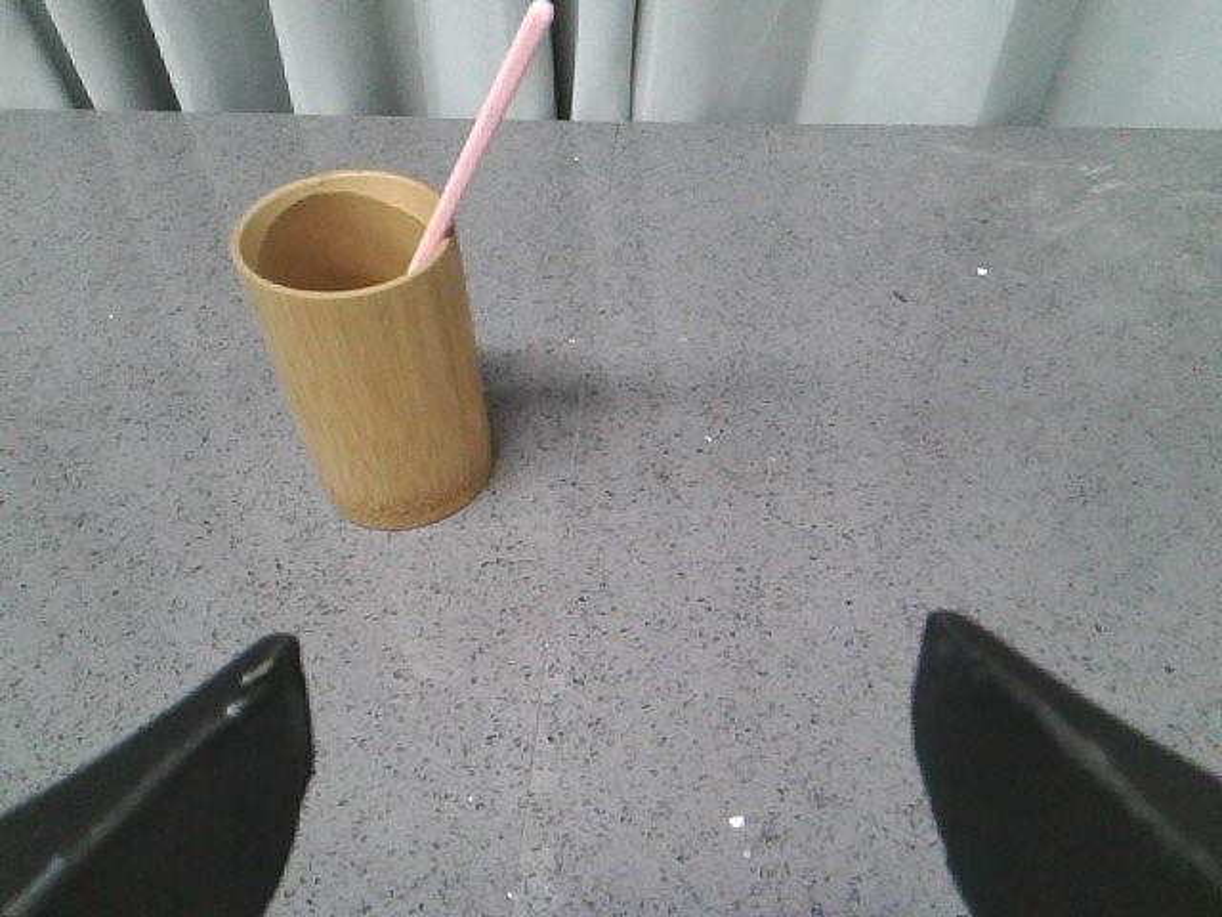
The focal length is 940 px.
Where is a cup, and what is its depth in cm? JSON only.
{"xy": [375, 354], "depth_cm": 33.2}
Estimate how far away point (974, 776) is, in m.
0.098
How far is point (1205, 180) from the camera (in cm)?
59.1
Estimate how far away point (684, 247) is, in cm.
55.3
